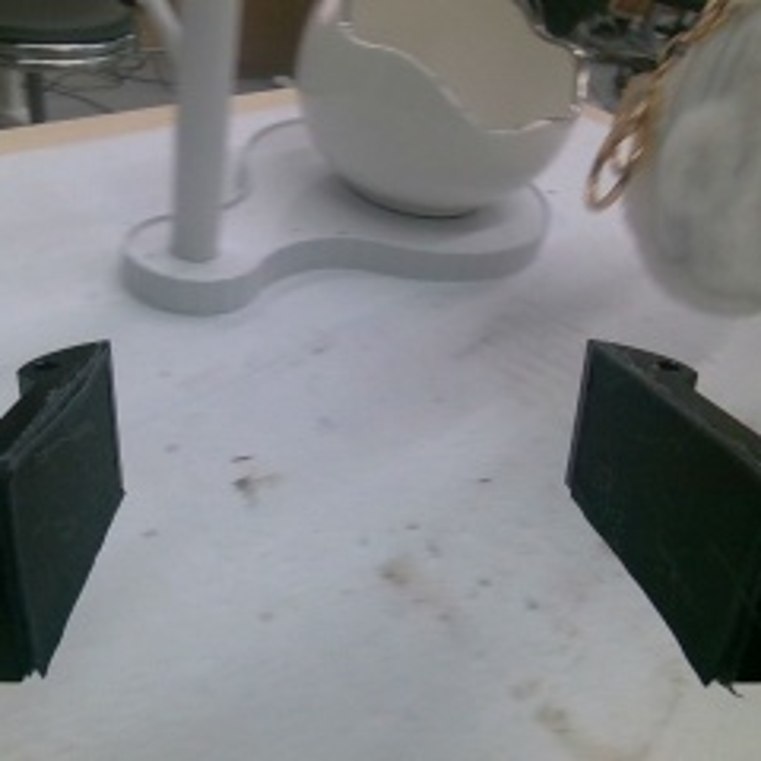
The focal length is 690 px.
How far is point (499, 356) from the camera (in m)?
0.28
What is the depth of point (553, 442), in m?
0.25
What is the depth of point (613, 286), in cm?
34.8
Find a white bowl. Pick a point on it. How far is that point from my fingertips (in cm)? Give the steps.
Where the fingertips would meet: at (344, 426), depth ≈ 11.4 cm
White bowl: at (442, 90), depth ≈ 27.7 cm
Ahead = object depth − fingertip depth = 27.7 − 11.4 = 16.3 cm
Right of the fingertips ≈ 5.3 cm
Down from the fingertips ≈ -12.5 cm
Straight-line distance = √(ahead² + right² + down²) = √(16.3² + 5.3² + (-12.5)²) = 21.2 cm
